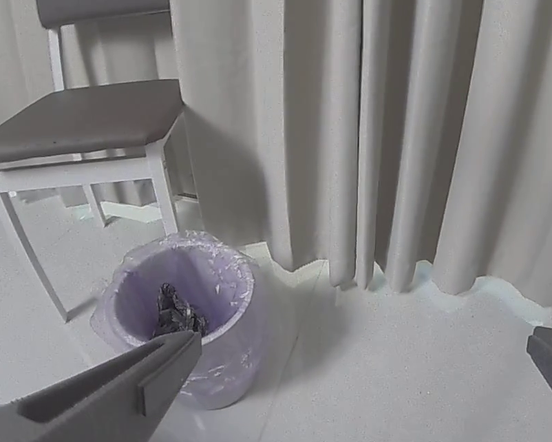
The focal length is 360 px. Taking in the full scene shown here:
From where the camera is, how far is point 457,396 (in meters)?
0.594

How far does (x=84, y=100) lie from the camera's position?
2.311 ft

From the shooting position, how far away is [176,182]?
1.131 metres

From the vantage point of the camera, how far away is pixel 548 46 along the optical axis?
0.435 metres

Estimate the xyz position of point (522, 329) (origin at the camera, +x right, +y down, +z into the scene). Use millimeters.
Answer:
(533, 266, 675)

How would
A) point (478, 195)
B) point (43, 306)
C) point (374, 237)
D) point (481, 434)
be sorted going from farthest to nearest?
1. point (43, 306)
2. point (374, 237)
3. point (478, 195)
4. point (481, 434)

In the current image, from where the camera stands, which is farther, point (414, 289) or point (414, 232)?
point (414, 289)

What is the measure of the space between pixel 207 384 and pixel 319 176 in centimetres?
45.1

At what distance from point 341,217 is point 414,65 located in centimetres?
33.4

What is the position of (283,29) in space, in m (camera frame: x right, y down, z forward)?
(0.002, -0.320, 0.555)

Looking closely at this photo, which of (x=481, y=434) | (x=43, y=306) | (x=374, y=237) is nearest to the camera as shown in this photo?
(x=481, y=434)

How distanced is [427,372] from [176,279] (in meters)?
0.503

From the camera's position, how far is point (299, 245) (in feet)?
2.766

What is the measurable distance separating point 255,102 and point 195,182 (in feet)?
0.765

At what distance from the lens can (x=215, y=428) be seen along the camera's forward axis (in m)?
0.612

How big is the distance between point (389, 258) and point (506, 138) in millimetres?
365

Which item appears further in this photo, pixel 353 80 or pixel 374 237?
pixel 374 237

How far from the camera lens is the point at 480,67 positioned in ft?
1.659

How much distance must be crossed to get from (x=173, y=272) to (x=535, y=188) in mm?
709

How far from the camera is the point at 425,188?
25.40 inches

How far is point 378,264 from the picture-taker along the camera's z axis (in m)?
0.845

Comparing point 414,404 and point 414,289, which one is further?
point 414,289

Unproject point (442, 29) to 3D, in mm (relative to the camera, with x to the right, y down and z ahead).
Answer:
(252, -297, 462)
